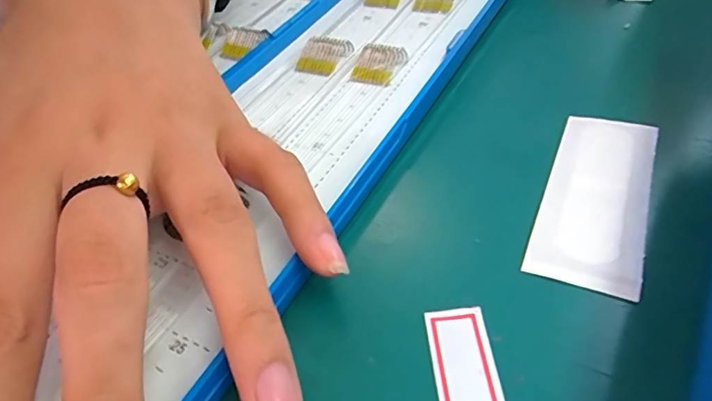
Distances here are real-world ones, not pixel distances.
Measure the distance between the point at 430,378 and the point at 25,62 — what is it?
151 millimetres

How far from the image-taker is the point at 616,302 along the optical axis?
13.5 centimetres

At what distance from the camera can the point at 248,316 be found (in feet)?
0.37

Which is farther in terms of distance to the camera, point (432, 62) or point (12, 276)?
point (432, 62)

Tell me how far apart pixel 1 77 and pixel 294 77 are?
114 mm

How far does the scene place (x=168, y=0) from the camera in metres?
0.19

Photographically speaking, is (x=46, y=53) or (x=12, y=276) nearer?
(x=12, y=276)

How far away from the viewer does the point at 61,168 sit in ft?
0.44

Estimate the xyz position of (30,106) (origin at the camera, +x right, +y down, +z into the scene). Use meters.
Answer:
(-0.092, -0.026, 0.142)

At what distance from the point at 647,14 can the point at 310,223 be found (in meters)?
0.24

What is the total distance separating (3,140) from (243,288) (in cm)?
8.1

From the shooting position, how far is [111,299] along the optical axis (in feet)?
0.34

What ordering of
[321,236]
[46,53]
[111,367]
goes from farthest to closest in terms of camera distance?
[46,53] > [321,236] > [111,367]

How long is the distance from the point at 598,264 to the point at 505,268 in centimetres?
2.5

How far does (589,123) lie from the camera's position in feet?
0.64

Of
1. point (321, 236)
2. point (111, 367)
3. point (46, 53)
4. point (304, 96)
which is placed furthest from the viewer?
point (304, 96)

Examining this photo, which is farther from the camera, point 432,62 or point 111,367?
point 432,62

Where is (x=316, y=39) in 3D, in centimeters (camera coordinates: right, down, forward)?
(-1.8, -7.5, 24.0)

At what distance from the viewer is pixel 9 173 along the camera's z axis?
0.13 metres

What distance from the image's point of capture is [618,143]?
18.2 centimetres

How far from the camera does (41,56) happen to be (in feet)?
0.51

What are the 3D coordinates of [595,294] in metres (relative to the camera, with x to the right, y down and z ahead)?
(0.064, 0.025, 0.137)

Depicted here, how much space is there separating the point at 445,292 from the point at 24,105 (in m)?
0.13
